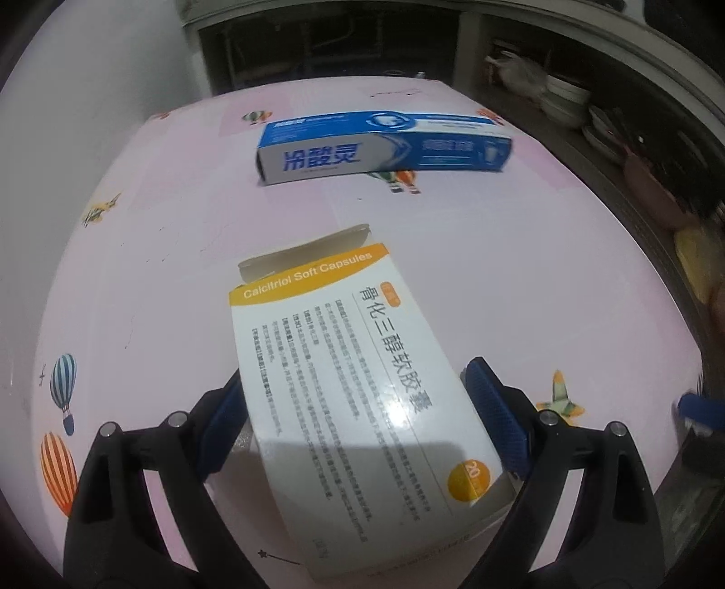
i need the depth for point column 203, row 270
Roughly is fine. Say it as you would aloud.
Six inches
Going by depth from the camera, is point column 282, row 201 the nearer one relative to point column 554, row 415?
No
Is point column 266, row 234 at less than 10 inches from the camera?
Yes
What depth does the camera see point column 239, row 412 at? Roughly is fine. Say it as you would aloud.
Four inches
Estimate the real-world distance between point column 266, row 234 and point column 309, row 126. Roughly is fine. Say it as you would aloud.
Four inches
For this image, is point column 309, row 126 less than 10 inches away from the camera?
Yes
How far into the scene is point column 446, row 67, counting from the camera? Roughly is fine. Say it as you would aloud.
Forty inches
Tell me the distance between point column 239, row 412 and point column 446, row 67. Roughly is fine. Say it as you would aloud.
Sixty inches
